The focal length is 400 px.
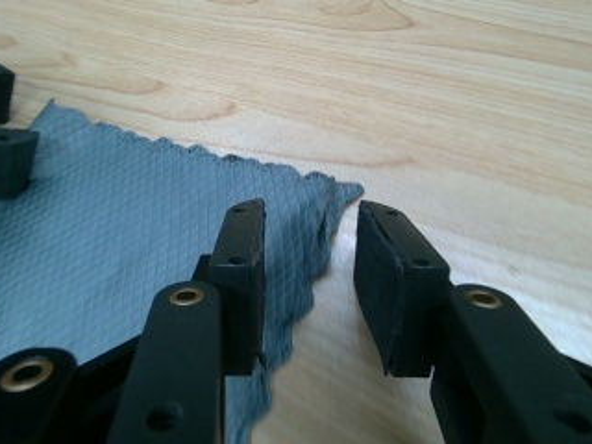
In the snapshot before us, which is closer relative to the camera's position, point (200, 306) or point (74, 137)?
point (200, 306)

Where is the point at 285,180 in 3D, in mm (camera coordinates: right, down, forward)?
(-3, -12, 119)

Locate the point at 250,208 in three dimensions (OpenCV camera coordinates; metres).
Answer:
(-0.010, -0.003, 0.092)

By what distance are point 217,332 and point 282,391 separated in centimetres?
4.9

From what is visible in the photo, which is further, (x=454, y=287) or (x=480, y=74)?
(x=480, y=74)

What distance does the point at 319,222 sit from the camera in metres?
0.11

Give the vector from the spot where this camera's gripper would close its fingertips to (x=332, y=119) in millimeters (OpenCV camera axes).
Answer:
(8, -42, 27)

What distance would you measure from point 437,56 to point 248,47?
72mm

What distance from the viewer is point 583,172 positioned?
12.2 centimetres

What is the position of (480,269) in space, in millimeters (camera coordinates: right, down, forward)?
(50, 13, 111)

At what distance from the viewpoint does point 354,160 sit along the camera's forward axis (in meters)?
0.13

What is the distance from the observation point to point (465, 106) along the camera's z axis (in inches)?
5.39

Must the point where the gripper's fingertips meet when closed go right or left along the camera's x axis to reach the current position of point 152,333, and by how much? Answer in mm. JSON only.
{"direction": "left", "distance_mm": 26}

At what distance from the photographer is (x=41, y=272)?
0.12 m

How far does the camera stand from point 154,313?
0.06 metres

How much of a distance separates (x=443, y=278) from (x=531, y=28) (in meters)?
0.13

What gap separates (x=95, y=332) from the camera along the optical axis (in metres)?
0.10

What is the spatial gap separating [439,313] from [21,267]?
0.12 meters

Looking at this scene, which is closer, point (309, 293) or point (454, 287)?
point (454, 287)

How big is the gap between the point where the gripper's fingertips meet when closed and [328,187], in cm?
2.1

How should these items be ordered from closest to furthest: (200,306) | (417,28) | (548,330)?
(200,306) → (548,330) → (417,28)

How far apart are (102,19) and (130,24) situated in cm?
1.6

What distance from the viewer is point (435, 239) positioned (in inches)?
4.58

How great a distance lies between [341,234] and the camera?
4.36 inches

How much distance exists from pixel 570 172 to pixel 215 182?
10.6 cm

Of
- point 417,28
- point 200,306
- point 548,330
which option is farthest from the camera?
point 417,28

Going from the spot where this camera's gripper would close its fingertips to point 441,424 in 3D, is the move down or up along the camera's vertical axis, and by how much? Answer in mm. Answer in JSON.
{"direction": "down", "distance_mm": 29}
